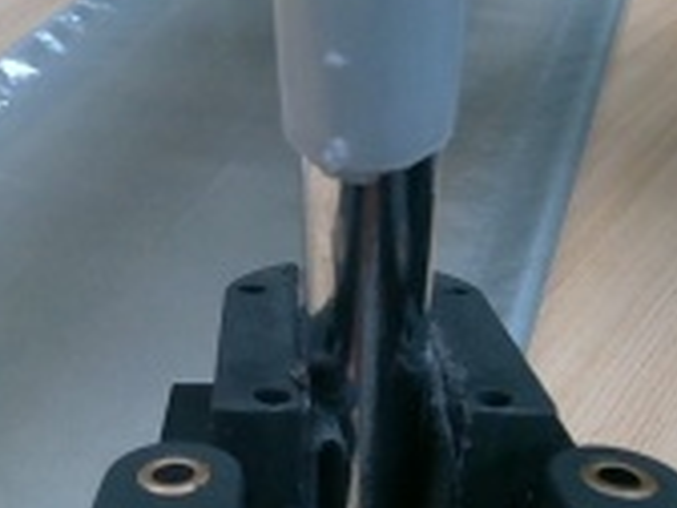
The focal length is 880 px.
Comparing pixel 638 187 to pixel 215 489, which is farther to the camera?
pixel 638 187

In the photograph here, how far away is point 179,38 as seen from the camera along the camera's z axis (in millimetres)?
438

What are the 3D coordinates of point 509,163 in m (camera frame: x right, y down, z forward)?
(0.066, -0.035, 0.351)

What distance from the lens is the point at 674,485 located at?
73mm

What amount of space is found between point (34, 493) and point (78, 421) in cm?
2.6

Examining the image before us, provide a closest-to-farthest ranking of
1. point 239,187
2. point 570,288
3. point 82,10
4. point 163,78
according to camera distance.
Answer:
1. point 570,288
2. point 239,187
3. point 163,78
4. point 82,10

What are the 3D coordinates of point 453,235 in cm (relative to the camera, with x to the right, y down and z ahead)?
(4.0, -0.6, 31.6)

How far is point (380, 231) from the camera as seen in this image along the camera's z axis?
7.9 cm

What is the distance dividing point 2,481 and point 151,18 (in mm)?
295

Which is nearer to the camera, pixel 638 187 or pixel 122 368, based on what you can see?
pixel 122 368

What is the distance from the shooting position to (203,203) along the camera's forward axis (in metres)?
0.329

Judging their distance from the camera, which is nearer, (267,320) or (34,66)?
(267,320)

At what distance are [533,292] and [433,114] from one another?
0.226 metres

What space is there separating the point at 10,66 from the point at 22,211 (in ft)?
0.409

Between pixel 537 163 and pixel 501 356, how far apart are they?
275 millimetres

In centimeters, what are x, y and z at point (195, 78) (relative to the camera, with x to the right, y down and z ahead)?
(-6.7, -8.1, 40.6)

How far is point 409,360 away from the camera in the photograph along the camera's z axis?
0.282 feet

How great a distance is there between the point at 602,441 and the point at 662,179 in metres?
0.136

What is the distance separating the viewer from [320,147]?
7.5 cm

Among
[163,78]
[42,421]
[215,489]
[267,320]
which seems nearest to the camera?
[215,489]

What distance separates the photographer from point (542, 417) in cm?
7.8

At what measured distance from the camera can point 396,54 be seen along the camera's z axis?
0.070 m

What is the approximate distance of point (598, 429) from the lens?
248mm
